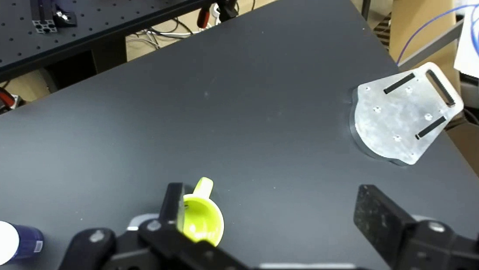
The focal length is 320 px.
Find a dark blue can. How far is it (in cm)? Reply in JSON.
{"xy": [5, 244], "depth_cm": 37.6}
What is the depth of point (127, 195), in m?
0.52
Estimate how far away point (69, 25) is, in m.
0.54
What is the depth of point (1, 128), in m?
0.51
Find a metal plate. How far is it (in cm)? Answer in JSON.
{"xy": [402, 114], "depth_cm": 66.1}
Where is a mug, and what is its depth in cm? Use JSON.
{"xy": [210, 220], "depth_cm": 49.3}
